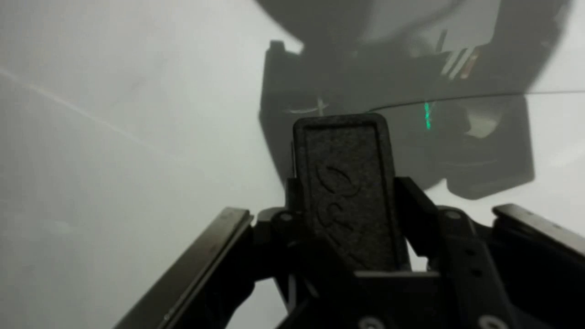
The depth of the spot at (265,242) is 11.9 centimetres.
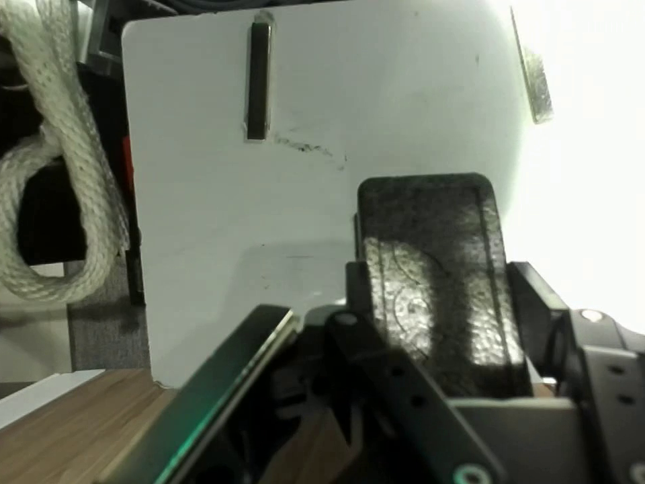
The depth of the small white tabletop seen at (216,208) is 26.8 centimetres.
